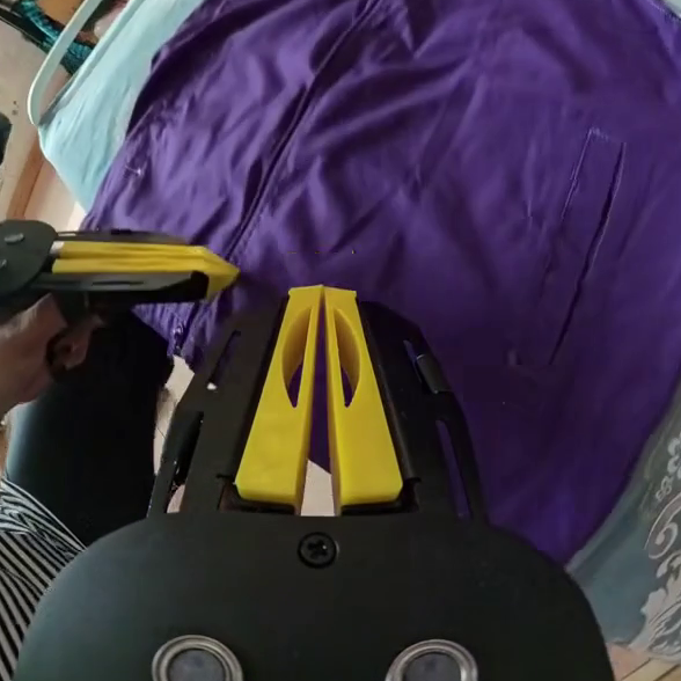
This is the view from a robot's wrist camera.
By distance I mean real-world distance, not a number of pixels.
| Distance (the point at (577, 116), the point at (409, 46)) | 159 mm. |
| distance camera to the point at (580, 430) | 184 mm. |
| camera depth of the point at (499, 196) | 201 mm. |
